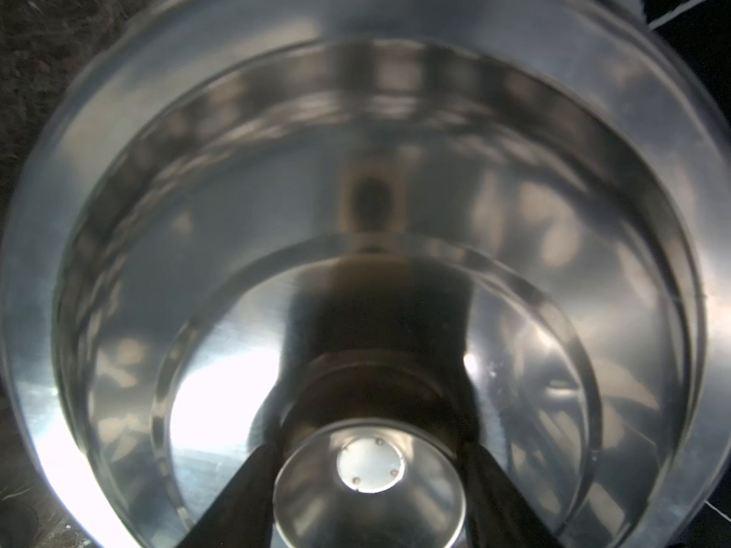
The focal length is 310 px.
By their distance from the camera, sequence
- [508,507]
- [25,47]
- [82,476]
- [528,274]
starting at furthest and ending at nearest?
[25,47] > [82,476] > [528,274] > [508,507]

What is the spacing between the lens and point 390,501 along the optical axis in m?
0.081

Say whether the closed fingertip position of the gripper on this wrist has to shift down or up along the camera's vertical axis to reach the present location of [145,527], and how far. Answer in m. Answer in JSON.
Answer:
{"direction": "down", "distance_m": 0.042}

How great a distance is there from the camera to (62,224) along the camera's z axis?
9.3 centimetres

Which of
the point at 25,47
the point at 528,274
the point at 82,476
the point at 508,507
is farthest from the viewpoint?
the point at 25,47

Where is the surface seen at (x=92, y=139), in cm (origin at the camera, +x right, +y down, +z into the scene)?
(-7.5, -3.4, 8.5)

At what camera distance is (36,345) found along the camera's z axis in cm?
10.6

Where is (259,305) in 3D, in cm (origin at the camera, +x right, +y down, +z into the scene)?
(-3.4, 1.0, 9.9)

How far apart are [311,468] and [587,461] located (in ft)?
0.304

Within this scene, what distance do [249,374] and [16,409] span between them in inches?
3.51

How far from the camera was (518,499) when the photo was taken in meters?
0.062

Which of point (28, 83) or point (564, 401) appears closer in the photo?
point (564, 401)

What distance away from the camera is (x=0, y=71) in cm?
24.7

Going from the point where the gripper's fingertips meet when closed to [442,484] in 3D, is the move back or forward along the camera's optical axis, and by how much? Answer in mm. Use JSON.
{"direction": "back", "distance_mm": 19}

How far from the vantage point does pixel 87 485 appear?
0.389 feet

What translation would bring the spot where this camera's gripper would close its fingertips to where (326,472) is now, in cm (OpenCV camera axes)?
(-1.1, -0.4, -1.4)

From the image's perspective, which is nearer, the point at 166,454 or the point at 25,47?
the point at 166,454

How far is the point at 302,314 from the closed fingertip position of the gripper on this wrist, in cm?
4.6

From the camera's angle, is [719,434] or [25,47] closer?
[719,434]

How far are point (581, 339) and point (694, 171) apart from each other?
0.163ft

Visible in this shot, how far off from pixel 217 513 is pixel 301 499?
18 mm

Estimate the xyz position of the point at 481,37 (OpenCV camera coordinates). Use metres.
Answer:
(0.026, -0.050, 0.071)

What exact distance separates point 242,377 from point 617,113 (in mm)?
127

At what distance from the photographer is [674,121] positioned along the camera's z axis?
75mm

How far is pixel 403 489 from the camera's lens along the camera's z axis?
3.15 inches

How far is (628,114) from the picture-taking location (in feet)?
0.248

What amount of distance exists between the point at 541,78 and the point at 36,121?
1.199ft
